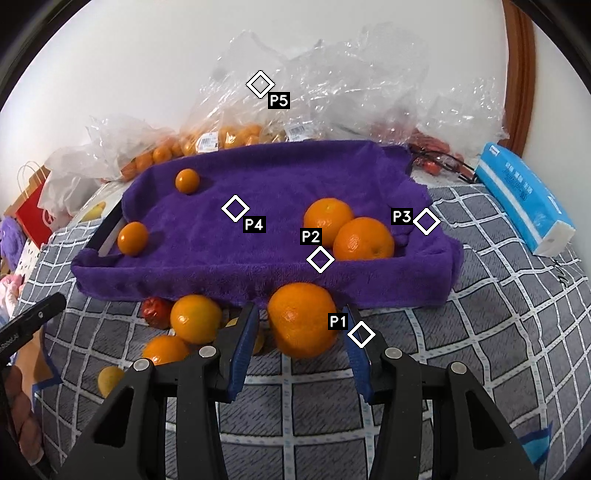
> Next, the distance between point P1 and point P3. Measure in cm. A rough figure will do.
11 cm
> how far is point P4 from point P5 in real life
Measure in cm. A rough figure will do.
25 cm
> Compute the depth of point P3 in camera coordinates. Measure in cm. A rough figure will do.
15 cm
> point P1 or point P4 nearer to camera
Point P1
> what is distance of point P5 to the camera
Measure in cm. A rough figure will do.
30 cm
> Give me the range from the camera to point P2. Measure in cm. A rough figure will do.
17 cm
